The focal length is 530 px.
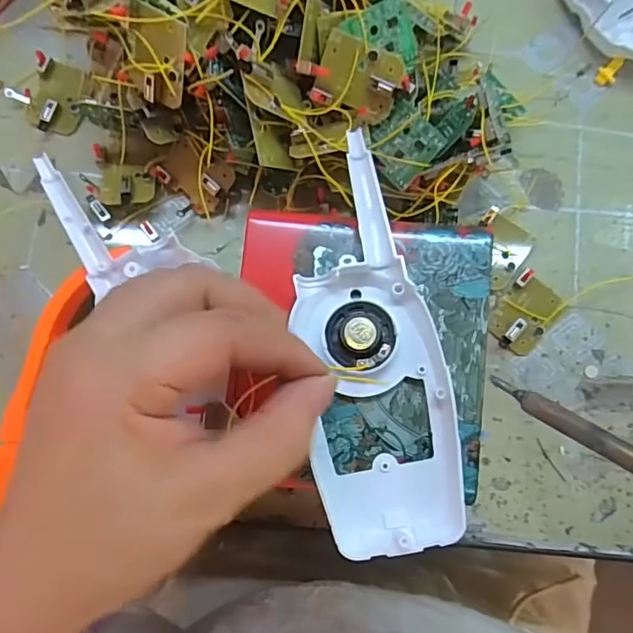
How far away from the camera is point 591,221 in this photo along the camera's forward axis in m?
0.323

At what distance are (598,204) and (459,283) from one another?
0.159 meters

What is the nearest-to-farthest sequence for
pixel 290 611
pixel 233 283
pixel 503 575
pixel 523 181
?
pixel 233 283 → pixel 290 611 → pixel 523 181 → pixel 503 575

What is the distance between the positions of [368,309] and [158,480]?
10.9cm

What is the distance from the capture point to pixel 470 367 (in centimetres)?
21.6

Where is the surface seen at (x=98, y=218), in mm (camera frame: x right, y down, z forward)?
(-129, -56, 323)

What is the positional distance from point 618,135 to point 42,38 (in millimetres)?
363

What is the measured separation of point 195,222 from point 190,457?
0.212 m

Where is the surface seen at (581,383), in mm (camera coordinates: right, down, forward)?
(156, 40, 303)

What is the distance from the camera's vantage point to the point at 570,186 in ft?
1.075

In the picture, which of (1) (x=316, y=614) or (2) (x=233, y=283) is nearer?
(2) (x=233, y=283)

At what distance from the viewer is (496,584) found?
385 mm

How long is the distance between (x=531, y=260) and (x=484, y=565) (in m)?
0.241

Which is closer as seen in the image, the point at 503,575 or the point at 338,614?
the point at 338,614

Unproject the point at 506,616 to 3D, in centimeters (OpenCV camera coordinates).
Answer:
(14.3, 22.5, 37.2)

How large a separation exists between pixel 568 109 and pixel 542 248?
0.091 meters

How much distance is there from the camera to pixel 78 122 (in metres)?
0.344

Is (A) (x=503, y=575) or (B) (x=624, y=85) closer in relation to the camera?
(B) (x=624, y=85)

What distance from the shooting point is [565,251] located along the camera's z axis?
320 mm

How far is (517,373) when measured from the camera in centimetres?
30.5

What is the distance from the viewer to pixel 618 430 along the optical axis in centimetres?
29.6

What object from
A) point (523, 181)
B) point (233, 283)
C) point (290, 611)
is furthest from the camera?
point (523, 181)

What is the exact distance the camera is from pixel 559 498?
288 mm
